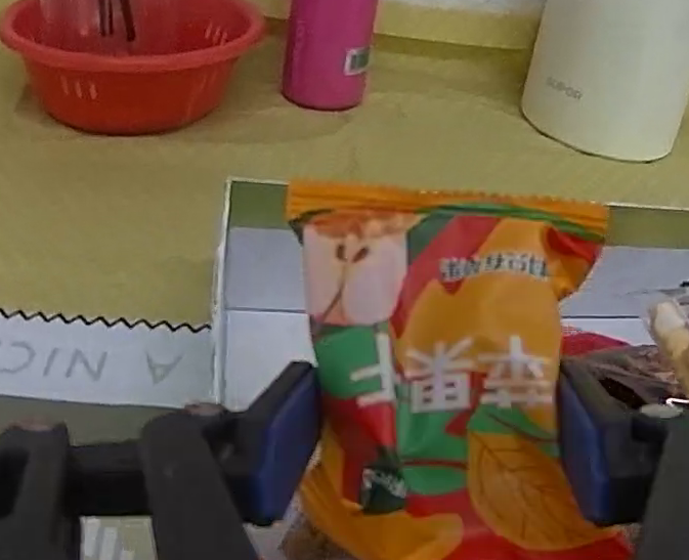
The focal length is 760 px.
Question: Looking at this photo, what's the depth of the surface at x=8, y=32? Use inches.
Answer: It's 17.3 in away.

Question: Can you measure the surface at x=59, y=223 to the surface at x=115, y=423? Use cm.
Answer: I get 14.5 cm.

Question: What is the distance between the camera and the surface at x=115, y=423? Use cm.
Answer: Estimated at 28.8 cm.

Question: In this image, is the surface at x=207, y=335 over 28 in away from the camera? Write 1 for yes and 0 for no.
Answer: 0

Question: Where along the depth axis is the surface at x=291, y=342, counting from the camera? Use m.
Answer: The surface at x=291, y=342 sits about 0.341 m away.

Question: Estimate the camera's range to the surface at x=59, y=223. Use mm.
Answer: Close to 389 mm.

